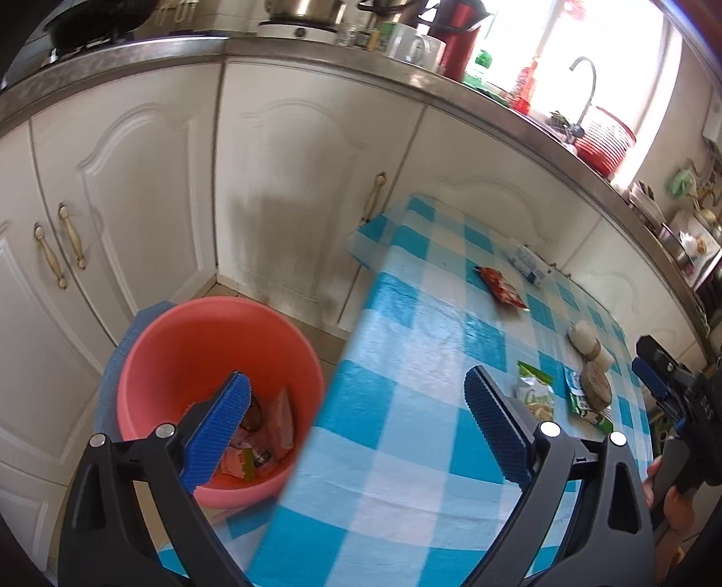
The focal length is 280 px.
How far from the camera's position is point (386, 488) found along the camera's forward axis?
0.467 ft

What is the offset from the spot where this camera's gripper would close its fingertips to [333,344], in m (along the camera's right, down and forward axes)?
(-0.073, 0.118, 0.722)

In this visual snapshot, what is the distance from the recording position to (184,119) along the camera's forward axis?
38.2 centimetres

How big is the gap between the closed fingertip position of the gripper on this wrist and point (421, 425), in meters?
0.090

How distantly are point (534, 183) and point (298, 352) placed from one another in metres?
0.477

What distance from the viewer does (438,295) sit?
11.27 inches

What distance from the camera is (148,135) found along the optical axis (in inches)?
12.58

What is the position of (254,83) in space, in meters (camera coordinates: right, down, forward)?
(-0.200, -0.416, 0.398)

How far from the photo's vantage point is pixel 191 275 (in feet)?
2.209

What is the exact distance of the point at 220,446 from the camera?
0.077 metres

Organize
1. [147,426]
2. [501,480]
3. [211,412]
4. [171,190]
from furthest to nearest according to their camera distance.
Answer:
[171,190], [147,426], [501,480], [211,412]

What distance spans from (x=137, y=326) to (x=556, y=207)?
0.688 m

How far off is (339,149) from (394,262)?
11.66 inches

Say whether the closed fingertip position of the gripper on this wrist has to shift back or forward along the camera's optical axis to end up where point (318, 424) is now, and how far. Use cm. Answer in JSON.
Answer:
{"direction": "forward", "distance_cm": 3.0}

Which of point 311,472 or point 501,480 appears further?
point 501,480

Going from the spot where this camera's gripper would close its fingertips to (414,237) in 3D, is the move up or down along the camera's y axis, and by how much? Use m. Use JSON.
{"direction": "up", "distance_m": 0.110}

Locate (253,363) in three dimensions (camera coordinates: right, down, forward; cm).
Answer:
(-14.6, 9.6, 36.6)

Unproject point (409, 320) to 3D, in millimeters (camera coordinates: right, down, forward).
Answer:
(47, 23, 247)

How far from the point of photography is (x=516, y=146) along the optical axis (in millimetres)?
369

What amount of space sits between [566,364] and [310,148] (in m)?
0.556

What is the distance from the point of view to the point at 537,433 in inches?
2.45

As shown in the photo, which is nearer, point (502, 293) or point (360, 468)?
point (360, 468)

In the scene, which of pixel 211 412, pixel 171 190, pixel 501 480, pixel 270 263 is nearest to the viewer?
pixel 211 412

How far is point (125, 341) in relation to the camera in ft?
0.777

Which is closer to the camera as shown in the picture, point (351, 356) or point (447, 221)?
point (351, 356)

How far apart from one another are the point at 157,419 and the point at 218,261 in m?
0.619
